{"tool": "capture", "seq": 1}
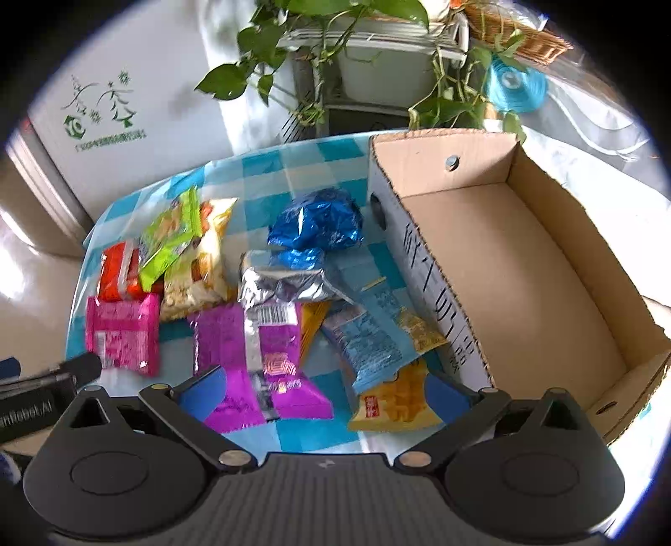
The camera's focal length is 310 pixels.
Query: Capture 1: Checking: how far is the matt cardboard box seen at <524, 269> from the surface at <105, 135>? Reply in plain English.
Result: The distance separating the matt cardboard box seen at <524, 269> and the surface at <105, 135> is roughly 640 mm.
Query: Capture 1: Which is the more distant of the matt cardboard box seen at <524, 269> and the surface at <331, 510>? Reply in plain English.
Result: Comparing how far the matt cardboard box seen at <524, 269> and the surface at <331, 510> are from the camera, the farther is the matt cardboard box seen at <524, 269>.
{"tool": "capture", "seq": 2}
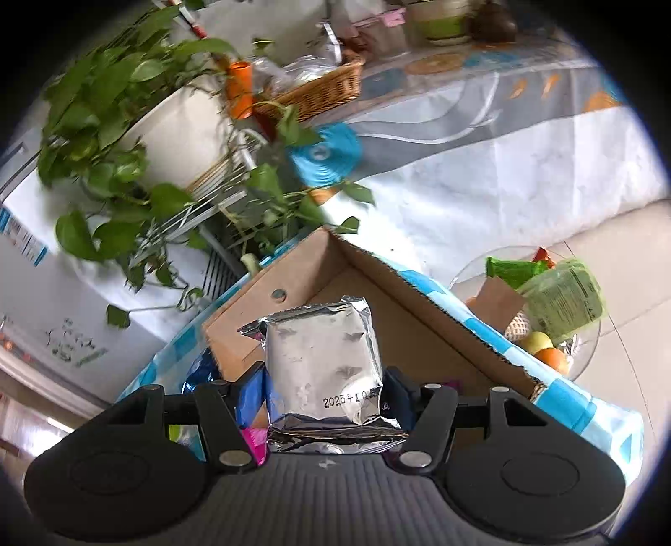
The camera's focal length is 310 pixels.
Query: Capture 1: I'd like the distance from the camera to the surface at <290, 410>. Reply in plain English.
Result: Along the camera's viewing axis, the surface at <290, 410> is 181 mm out.
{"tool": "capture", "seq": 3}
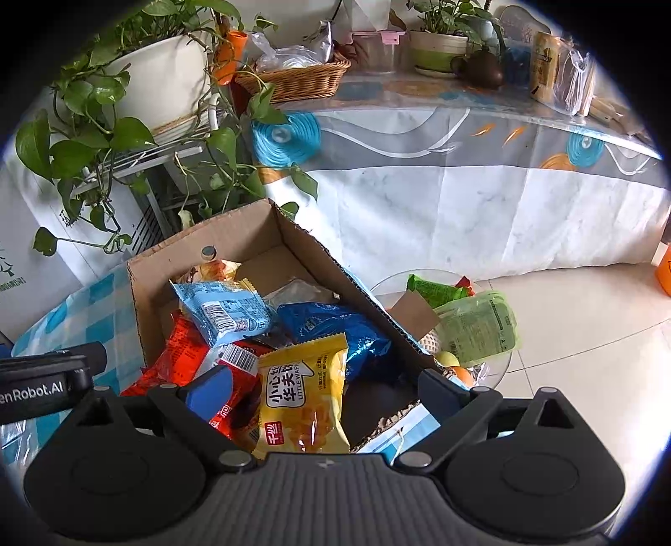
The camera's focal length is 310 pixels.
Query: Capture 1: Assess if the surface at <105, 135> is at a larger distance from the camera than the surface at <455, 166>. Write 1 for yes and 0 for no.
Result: 1
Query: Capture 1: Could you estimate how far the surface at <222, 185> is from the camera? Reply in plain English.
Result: The depth of the surface at <222, 185> is 377 mm.
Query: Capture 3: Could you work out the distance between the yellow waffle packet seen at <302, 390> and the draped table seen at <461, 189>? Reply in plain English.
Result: The vector from the yellow waffle packet seen at <302, 390> to the draped table seen at <461, 189> has a length of 472 mm.
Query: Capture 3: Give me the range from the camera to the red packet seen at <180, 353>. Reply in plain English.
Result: The distance between the lens and the red packet seen at <180, 353> is 207 mm.
